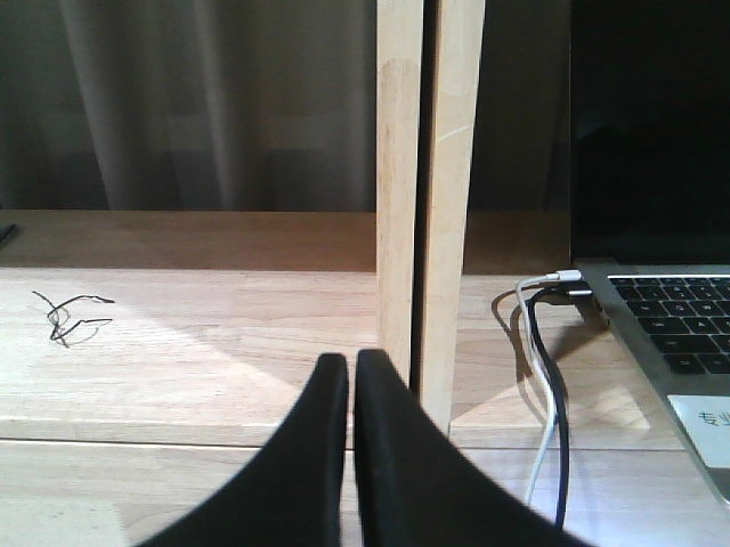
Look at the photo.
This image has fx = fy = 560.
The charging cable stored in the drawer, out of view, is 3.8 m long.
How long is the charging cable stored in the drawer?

The charging cable in the drawer is 3.8 m long.

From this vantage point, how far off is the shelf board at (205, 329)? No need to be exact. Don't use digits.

Four hundred seven millimetres.

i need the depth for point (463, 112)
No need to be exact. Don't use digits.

Two hundred forty millimetres.

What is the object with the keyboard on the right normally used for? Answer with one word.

Computing

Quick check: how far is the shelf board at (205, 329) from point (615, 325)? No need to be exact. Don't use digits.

Two hundred eighty-three millimetres.

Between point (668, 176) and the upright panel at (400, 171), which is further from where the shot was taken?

Point (668, 176).

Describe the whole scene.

Two pale wooden uprights stand near the middle of a pale wooden surface, with a dark curtain-like backdrop behind. An open laptop sits on the right with a white cable and a black cable beside it, and a thin, dark, twisted piece lies on the left. Dark pointed shapes, probably the gripper, rise from the bottom edge.

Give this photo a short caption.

Laptop and cables on wooden boards

